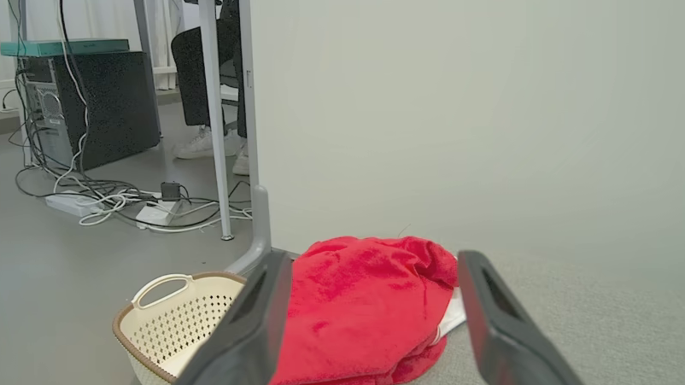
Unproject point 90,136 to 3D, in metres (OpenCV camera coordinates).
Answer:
(-1.096, -0.241, 1.950)

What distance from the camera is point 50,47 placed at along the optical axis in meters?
1.677

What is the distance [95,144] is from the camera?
1981 millimetres

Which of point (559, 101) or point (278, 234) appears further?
point (278, 234)

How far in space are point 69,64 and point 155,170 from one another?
0.524 m

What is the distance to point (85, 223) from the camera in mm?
1490

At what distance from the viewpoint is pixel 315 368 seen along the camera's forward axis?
260mm

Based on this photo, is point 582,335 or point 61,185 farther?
point 61,185

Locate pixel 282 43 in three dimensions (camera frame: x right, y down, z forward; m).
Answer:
(-0.124, -0.310, 0.929)

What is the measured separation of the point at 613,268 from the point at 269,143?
78.7 cm

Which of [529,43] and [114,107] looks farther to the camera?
[114,107]

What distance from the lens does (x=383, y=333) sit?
0.282 metres

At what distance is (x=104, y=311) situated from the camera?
1039mm

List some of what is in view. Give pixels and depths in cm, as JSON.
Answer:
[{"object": "red garment", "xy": [358, 318], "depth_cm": 29.6}]

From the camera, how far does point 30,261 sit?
125.6 cm

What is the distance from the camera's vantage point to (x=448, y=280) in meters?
0.354

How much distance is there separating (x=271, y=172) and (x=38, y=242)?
85.7 cm

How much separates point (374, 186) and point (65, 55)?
5.172 feet
